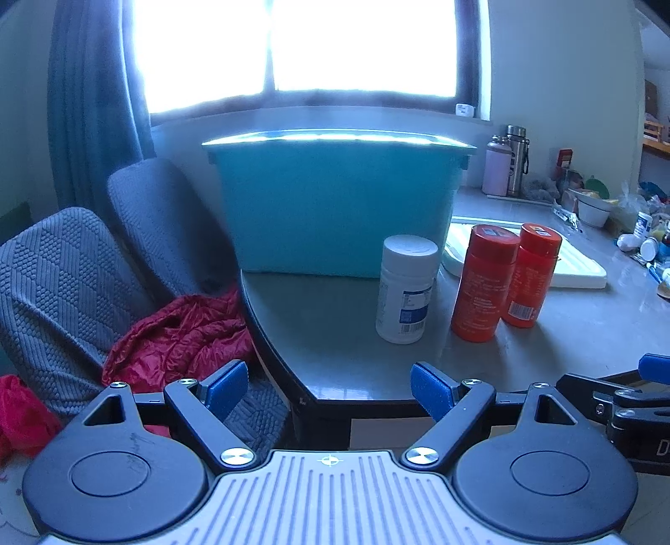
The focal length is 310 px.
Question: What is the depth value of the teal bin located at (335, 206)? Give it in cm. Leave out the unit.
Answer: 33.8

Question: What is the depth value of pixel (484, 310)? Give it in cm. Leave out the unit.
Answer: 28.1

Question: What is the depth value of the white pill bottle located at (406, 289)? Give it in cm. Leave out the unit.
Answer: 27.5

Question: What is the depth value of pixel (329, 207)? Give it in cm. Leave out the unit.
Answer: 34.0

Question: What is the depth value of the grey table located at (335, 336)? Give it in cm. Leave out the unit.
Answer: 32.0

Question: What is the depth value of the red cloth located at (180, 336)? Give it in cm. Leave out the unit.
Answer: 65.1

